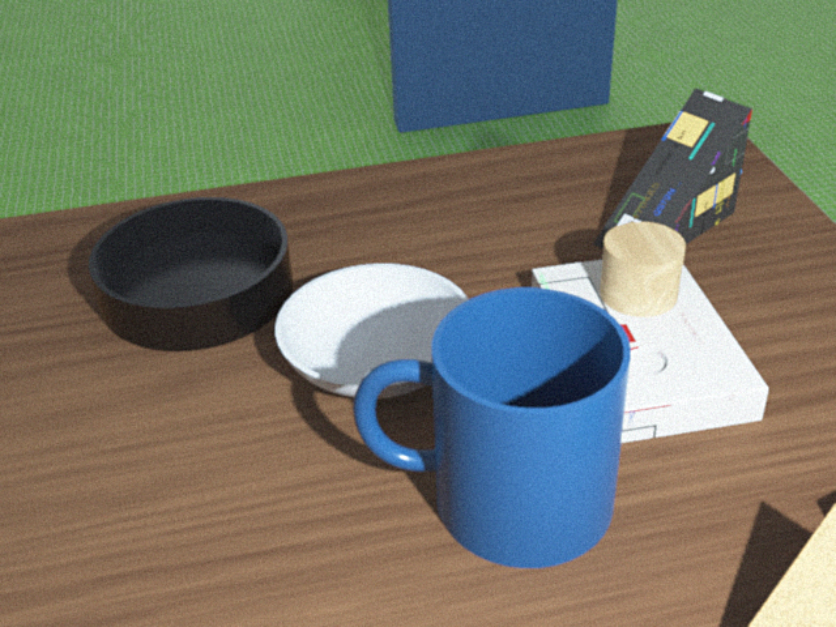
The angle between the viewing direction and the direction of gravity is 53 deg.
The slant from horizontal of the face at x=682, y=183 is 39 deg.
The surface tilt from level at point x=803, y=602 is 36 deg.
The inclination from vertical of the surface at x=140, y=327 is 0 deg.
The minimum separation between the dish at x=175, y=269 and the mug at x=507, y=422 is 5.5 in.
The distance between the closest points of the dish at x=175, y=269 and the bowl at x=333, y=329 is 0.8 in.
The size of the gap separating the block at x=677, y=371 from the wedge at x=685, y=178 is 0.5 in.
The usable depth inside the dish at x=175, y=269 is 1.0 in.
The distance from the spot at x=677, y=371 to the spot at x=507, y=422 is 6.0 in.
